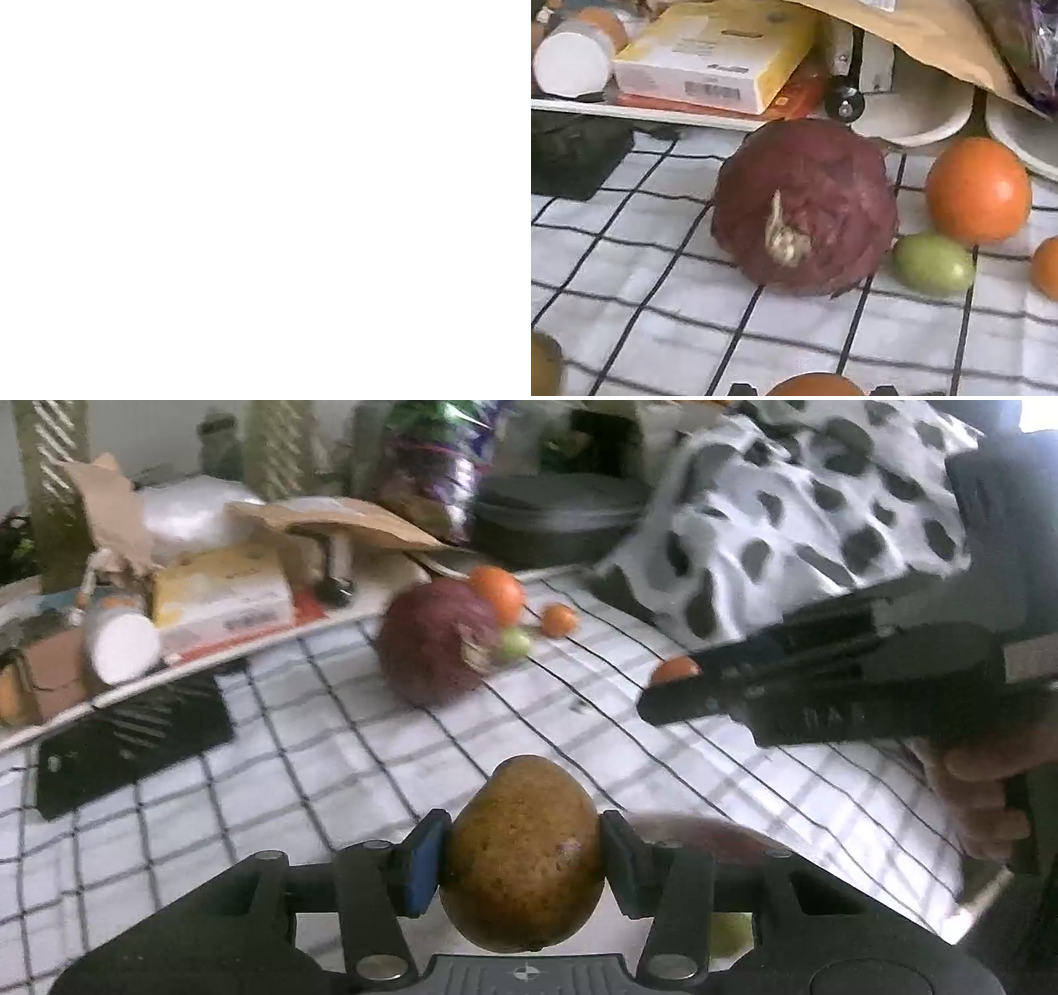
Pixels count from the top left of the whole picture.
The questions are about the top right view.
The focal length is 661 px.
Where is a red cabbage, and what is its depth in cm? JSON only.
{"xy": [806, 206], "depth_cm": 25.2}
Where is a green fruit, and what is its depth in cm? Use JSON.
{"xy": [934, 263], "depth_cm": 28.3}
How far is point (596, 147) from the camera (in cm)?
37.9
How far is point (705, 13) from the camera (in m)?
0.447
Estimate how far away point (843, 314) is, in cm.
28.6
